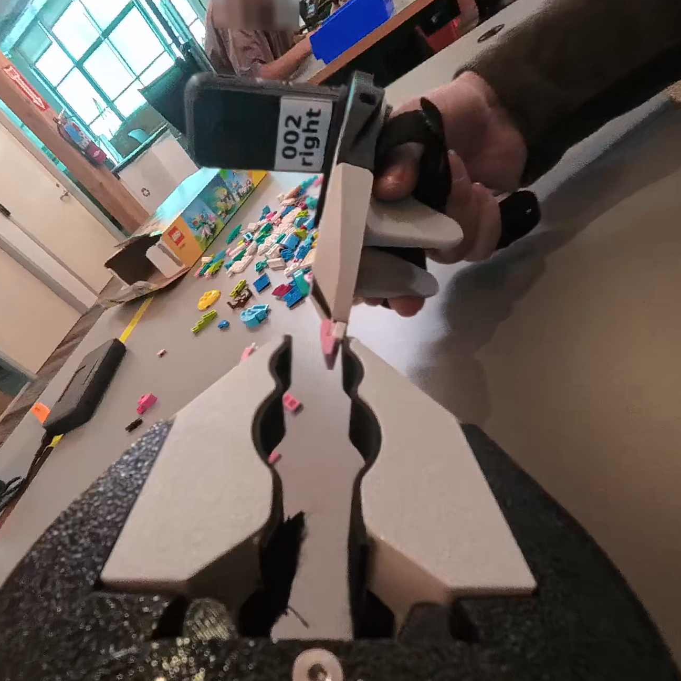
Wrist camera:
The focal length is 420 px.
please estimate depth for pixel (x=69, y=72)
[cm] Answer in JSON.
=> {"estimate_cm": 512.7}
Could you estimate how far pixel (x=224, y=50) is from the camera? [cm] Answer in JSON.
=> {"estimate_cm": 213.4}
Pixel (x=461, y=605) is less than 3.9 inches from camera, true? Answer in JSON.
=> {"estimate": true}
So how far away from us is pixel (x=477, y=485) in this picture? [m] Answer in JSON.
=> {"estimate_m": 0.079}
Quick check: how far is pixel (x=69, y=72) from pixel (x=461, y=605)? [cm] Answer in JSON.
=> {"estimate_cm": 678.6}
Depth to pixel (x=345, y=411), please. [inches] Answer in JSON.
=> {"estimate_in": 9.4}
